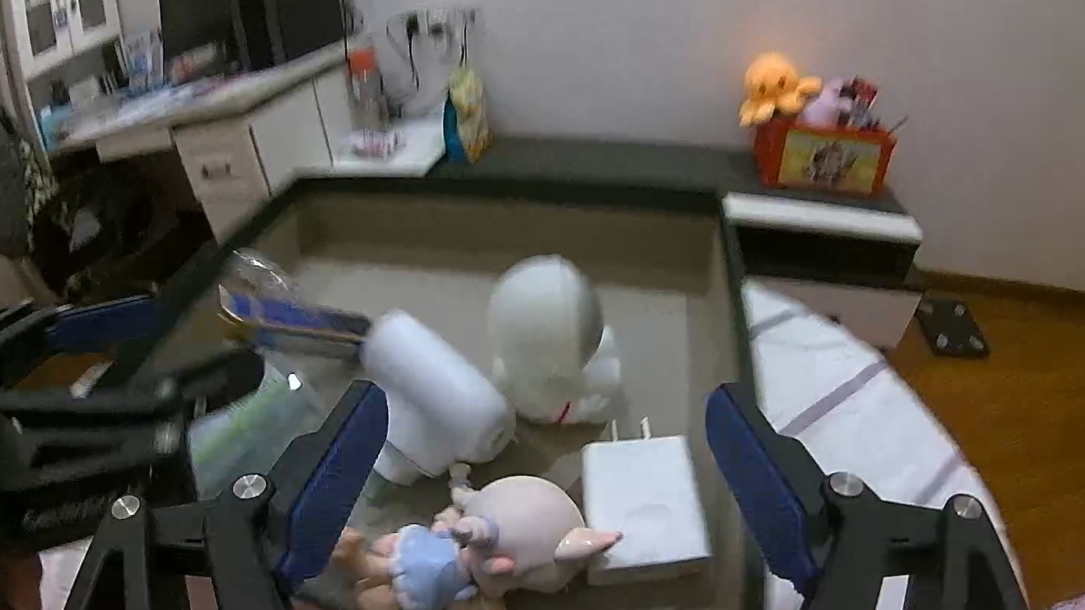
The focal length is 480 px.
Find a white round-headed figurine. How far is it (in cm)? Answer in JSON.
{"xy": [555, 357], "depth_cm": 16.4}
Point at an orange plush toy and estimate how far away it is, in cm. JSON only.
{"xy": [772, 82], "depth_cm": 92.0}
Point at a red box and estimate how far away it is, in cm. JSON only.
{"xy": [841, 160], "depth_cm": 93.0}
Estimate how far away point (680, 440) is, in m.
0.161
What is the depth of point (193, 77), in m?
1.235
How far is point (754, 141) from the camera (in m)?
1.146
